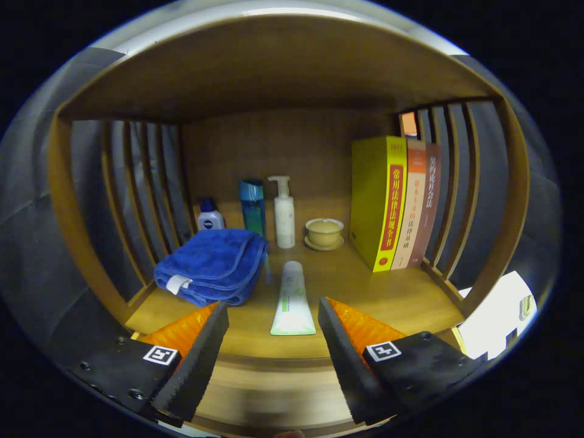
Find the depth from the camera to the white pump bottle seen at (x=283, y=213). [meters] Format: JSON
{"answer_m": 0.495}
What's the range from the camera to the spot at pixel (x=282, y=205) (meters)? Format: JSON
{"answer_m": 0.485}
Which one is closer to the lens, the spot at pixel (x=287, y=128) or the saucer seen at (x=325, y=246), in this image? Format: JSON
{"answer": "spot at pixel (x=287, y=128)"}
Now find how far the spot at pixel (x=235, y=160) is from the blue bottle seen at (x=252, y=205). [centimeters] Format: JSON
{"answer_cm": 14.6}
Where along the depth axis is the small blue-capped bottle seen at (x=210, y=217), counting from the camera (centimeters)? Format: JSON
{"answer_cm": 50.4}
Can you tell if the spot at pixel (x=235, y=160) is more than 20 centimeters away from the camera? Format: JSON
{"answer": true}
